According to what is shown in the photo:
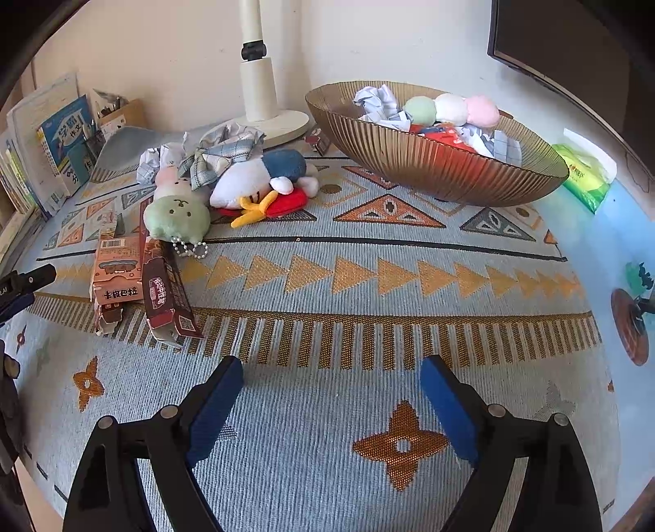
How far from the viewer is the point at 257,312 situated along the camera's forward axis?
0.136 meters

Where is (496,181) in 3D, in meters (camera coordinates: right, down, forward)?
(0.100, -0.066, 0.118)

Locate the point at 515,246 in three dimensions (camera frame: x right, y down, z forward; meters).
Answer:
(0.153, -0.037, 0.167)

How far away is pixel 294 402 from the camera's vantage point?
10.8 cm

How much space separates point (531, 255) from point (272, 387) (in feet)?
0.706

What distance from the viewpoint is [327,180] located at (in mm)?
214

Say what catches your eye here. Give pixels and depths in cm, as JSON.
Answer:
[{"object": "patterned mat", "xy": [369, 287], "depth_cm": 14.5}, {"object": "snack boxes", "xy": [135, 282], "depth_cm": 12.7}, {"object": "ribbed bowl", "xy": [430, 168], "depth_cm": 13.0}]

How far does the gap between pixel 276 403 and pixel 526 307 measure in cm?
16.5

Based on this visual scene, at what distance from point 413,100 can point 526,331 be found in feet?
0.833

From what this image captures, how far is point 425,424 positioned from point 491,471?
0.060m

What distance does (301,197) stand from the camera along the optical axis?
17.5 centimetres

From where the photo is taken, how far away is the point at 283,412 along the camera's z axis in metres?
0.105

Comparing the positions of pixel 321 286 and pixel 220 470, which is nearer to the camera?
pixel 220 470

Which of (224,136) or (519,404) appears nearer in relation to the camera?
(519,404)

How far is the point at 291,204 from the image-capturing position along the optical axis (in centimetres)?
17.2

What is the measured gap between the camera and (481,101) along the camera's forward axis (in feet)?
0.585

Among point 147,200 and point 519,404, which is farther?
point 147,200

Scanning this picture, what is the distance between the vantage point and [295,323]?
0.434ft
